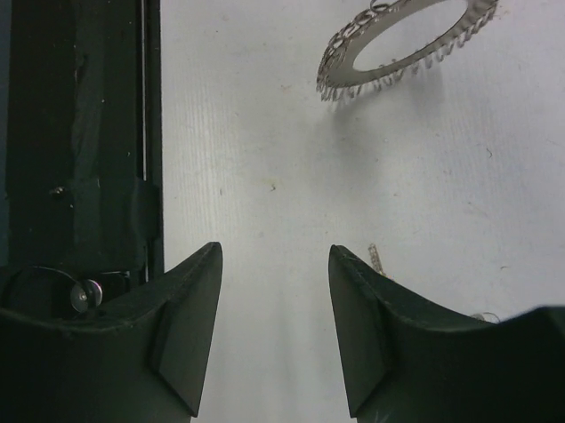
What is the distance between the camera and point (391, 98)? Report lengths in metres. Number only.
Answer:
0.342
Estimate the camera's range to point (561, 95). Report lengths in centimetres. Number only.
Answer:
33.7
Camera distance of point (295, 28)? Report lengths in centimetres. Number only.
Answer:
35.6
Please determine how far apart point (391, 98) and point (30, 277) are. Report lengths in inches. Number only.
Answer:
15.3
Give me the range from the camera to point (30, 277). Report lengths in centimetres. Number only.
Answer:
32.8
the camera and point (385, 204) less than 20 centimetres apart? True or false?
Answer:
false
